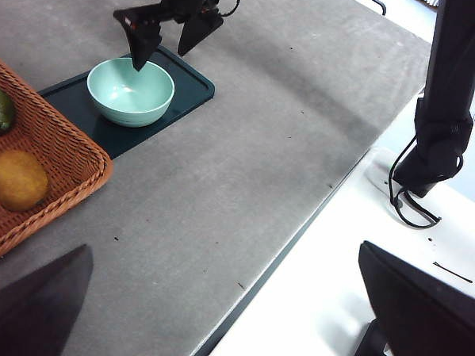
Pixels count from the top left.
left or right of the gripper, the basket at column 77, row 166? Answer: Left.
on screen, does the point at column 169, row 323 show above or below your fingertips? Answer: Below.
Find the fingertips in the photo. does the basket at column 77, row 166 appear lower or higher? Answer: Higher.
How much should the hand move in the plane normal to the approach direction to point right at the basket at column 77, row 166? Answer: Left by 186 mm, then down by 85 mm.
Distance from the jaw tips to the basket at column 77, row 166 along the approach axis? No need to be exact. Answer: Roughly 311 mm.
